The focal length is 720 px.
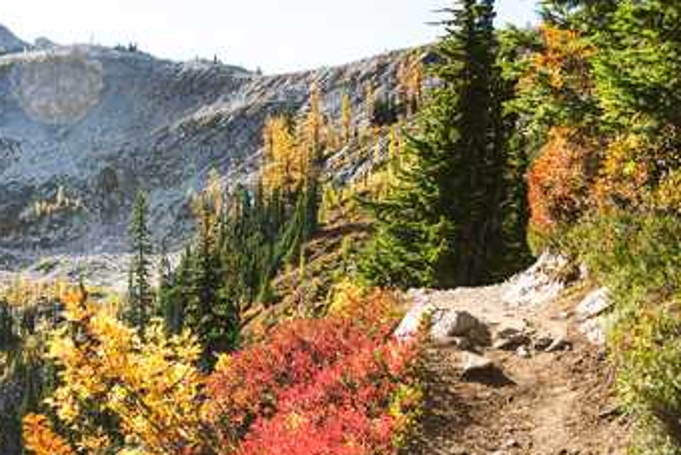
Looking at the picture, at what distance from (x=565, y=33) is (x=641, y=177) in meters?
6.07

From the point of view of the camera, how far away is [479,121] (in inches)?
1064

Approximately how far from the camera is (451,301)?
17.8 meters

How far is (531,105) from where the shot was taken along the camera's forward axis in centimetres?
2032

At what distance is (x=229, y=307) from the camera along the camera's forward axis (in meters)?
37.3

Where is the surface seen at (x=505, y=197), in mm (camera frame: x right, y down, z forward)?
(5894, -1038, 27905)

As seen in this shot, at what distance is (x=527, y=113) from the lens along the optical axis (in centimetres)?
2209

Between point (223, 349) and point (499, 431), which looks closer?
point (499, 431)

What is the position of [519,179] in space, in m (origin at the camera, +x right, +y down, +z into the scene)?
(6.71, -1.78, 29.38)

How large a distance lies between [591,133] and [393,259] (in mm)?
10946

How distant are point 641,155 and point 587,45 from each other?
3.94 metres

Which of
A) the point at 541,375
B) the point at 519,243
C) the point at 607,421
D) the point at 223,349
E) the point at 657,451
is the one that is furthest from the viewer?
the point at 223,349

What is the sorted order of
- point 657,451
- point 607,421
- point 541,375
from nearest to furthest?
point 657,451, point 607,421, point 541,375

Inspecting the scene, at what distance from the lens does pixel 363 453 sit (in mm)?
10507

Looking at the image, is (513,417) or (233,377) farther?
(233,377)

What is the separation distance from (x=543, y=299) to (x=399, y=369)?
545 centimetres

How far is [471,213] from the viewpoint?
26736 mm

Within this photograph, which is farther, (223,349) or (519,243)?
(223,349)

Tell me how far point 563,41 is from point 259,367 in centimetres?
1212

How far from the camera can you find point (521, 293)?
59.3 feet

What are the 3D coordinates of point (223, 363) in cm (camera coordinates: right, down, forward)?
(-262, 305, 1580)

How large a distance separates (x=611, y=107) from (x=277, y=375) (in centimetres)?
862

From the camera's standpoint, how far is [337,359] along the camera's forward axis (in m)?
14.4
